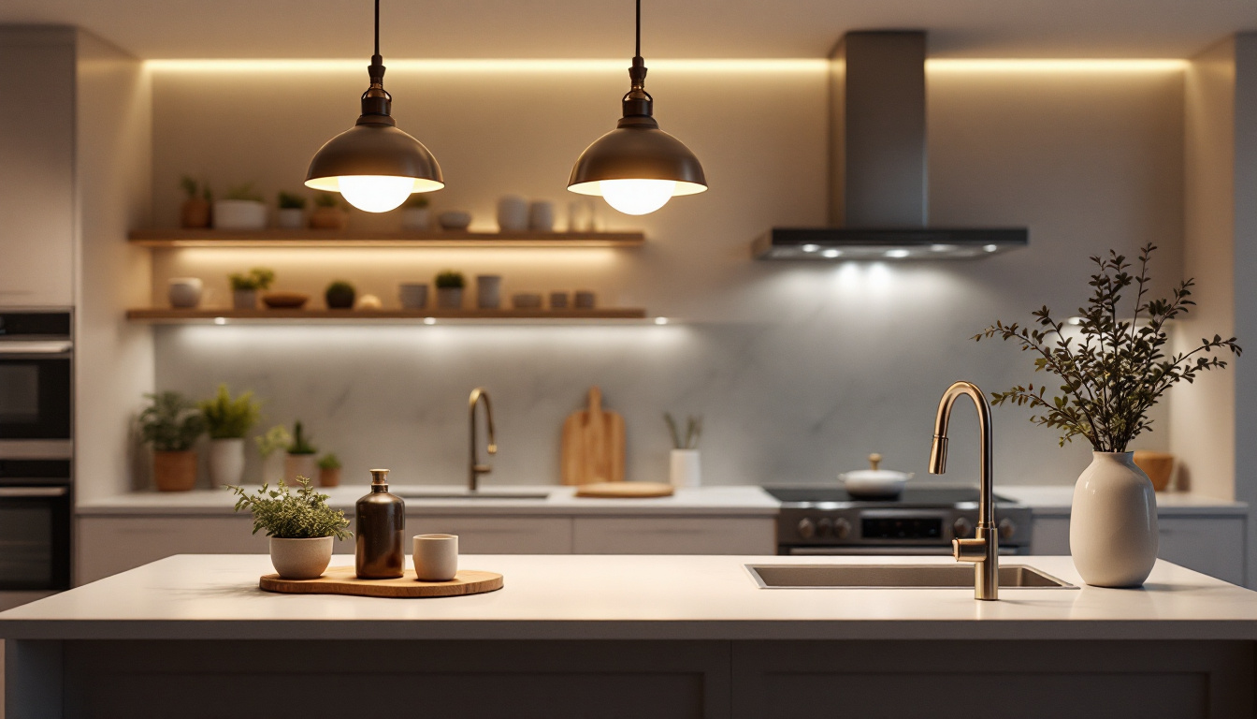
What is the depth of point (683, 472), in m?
4.398
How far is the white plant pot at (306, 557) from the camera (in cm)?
223.8
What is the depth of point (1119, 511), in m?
2.238
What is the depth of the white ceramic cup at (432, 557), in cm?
220.5
